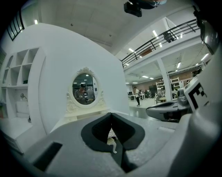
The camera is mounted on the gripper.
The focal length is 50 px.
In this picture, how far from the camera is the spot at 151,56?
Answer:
The spot at 151,56 sits 2013 mm from the camera.
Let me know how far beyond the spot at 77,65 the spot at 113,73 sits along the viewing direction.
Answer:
Along the optical axis, the spot at 113,73 is offset behind the spot at 77,65 by 428 mm.
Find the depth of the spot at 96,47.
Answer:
Along the camera's viewing axis, the spot at 96,47 is 1027 mm out.
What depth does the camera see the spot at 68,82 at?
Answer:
The spot at 68,82 lies at roughly 640 mm from the camera.
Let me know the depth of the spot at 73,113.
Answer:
The distance between the camera and the spot at 73,113 comes out to 610 mm.
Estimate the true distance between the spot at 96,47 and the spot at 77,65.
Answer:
The distance separating the spot at 96,47 and the spot at 77,65 is roughly 672 mm.
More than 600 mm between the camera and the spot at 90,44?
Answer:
yep
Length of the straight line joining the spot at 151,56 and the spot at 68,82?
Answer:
Between the spot at 151,56 and the spot at 68,82, the distance is 3324 mm.
